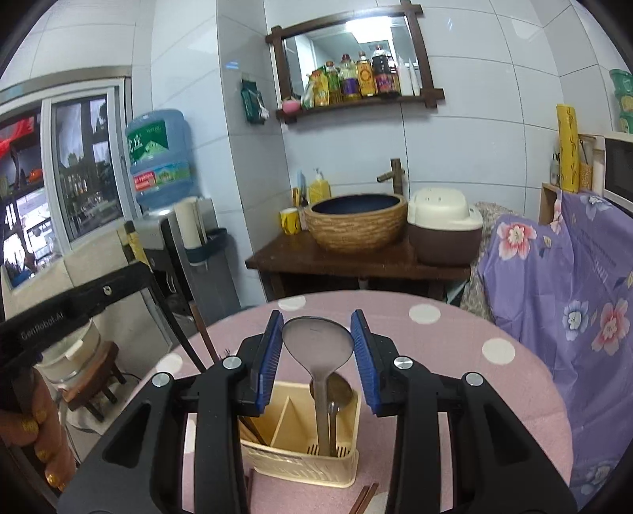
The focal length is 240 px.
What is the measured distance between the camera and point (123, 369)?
75.4cm

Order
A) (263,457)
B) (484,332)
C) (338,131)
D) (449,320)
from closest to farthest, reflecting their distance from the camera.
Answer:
(263,457) → (484,332) → (449,320) → (338,131)

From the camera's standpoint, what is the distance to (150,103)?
0.832 metres

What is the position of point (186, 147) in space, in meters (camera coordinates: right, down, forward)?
(-0.542, -0.447, 0.831)

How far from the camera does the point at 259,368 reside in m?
0.079

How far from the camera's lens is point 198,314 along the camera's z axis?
0.685 feet

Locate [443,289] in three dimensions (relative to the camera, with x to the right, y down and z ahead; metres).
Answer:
(0.399, 0.108, 0.693)

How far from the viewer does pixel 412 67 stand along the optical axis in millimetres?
729

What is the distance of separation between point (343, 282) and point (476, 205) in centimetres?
66.7

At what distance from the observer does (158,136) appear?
2.184 ft

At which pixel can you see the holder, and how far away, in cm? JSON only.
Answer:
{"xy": [300, 463], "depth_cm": 14.8}

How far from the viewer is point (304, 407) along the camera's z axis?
0.684 feet

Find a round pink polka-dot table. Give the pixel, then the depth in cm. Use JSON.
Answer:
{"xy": [454, 356], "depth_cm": 35.4}

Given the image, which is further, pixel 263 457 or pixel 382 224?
pixel 382 224

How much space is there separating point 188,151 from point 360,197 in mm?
768

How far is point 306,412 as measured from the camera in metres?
0.212

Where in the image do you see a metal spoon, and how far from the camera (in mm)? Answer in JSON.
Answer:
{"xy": [317, 342], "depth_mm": 115}

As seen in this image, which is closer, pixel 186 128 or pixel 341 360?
pixel 341 360

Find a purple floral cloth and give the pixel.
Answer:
[573,300]

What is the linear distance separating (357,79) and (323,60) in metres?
0.243

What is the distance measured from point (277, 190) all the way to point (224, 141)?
0.371 meters
